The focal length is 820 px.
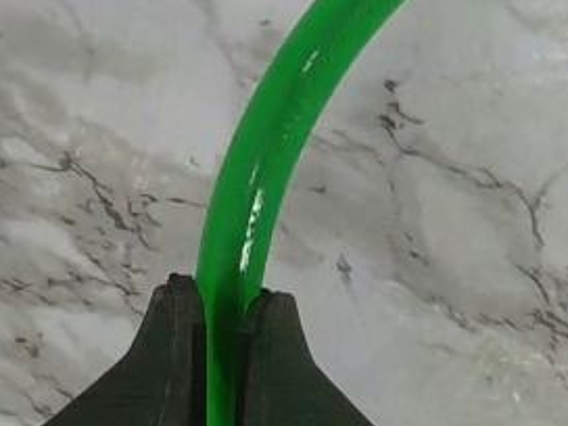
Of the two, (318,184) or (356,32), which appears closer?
(356,32)

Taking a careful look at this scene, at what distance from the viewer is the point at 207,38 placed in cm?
22.0

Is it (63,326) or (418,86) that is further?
(63,326)

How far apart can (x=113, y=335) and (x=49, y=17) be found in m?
0.094

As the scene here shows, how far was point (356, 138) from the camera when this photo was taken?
0.746 ft

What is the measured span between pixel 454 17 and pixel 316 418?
156mm

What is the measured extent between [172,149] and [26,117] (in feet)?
0.137

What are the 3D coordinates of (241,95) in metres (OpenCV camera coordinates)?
(-0.012, -0.032, 0.224)

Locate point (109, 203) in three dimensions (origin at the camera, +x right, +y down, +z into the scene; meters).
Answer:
(-0.050, -0.003, 0.234)

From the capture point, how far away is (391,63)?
0.221 metres

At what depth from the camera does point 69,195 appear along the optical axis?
23.3cm

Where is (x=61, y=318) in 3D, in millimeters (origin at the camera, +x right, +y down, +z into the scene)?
(-67, 32, 244)

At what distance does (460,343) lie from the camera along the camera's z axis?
244 mm

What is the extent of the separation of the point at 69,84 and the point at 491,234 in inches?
4.95

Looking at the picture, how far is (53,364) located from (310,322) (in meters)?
0.079

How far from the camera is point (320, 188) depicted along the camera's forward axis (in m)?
0.231

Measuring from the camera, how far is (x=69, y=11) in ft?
0.718

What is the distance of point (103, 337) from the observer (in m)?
0.246

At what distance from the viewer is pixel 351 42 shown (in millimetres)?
133

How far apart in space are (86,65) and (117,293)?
2.63 inches

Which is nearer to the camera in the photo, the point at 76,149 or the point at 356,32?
the point at 356,32

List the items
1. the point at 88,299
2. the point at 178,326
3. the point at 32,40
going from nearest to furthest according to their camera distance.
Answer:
the point at 178,326 < the point at 32,40 < the point at 88,299

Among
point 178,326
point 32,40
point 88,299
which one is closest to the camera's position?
point 178,326
